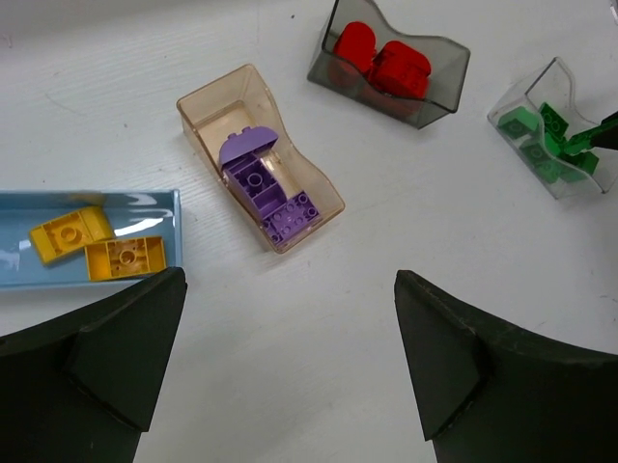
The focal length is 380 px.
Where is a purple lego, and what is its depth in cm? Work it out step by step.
Pixel: (291, 219)
Edge pixels: (268, 234), (311, 203)
Span in the image = sqrt((311 - 268)^2 + (234 - 203)^2) = 53 px
Real span ≈ 5.5 cm
Distance from the camera = focal length * real span / span in the image = 380 * 5.5 / 53 = 39.4 cm
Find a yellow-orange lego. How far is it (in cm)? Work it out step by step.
Pixel: (56, 238)
Edge pixels: (63, 216), (77, 250)
Span in the image = sqrt((77 - 63)^2 + (250 - 216)^2) = 37 px
Real span ≈ 3.3 cm
Distance from the camera = focal length * real span / span in the image = 380 * 3.3 / 37 = 33.9 cm
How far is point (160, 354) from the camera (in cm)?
12.6
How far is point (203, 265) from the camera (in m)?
0.380
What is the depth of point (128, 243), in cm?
32.8
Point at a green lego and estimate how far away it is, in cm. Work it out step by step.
Pixel: (519, 121)
Edge pixels: (511, 110), (523, 134)
Span in the image = sqrt((523 - 511)^2 + (134 - 110)^2) = 27 px
Real span ≈ 3.5 cm
Distance from the camera = focal length * real span / span in the image = 380 * 3.5 / 27 = 49.3 cm
